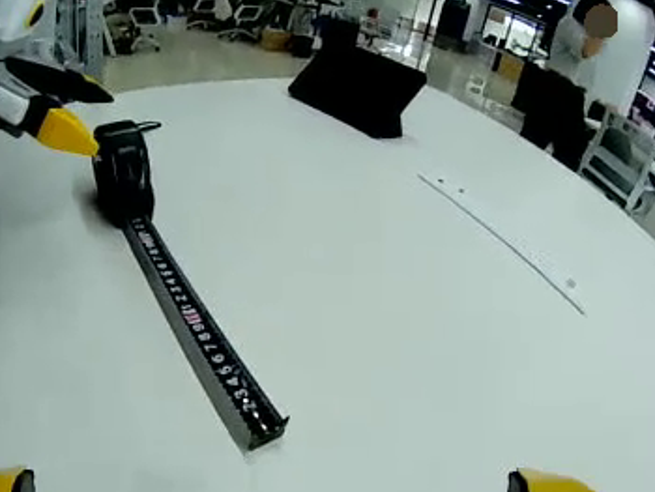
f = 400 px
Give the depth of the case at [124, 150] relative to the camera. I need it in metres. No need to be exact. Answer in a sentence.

The range from the camera to the case at [124, 150] is 0.30 m.

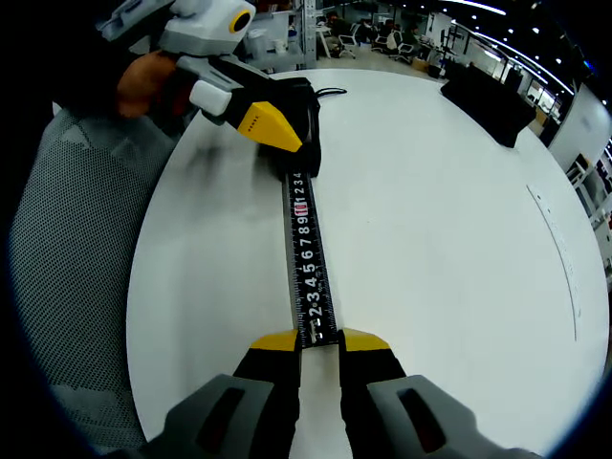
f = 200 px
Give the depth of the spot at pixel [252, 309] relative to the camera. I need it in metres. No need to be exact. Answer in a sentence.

The range from the camera to the spot at pixel [252, 309] is 0.13 m.

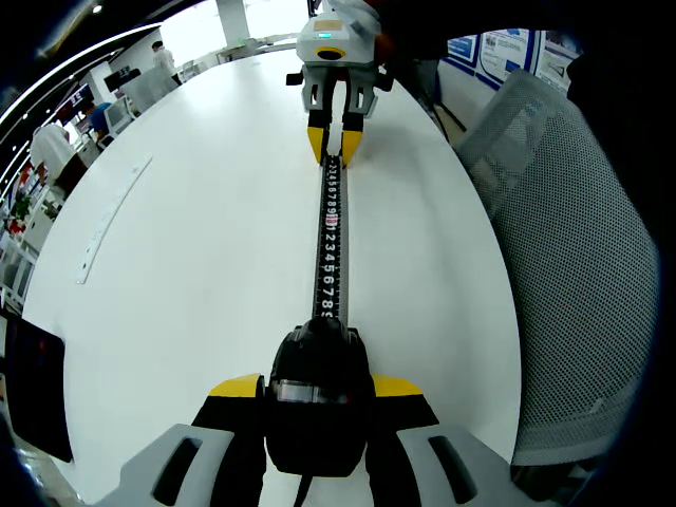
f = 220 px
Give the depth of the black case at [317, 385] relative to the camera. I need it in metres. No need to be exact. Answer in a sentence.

The range from the camera to the black case at [317, 385] is 0.07 m.

